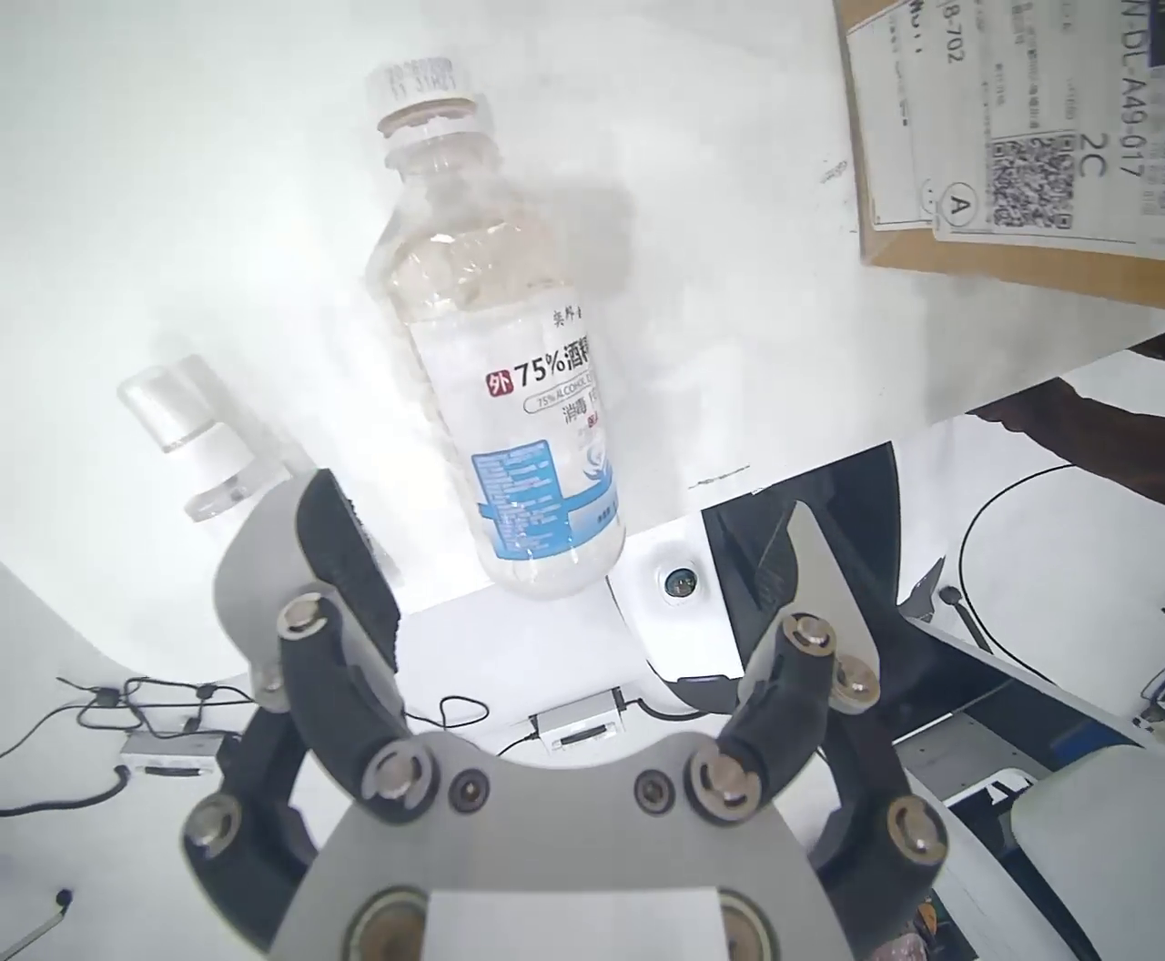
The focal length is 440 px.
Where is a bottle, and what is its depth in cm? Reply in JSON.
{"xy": [467, 268], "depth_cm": 12.2}
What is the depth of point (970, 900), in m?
0.329
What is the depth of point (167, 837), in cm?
120.8
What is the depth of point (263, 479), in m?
0.180
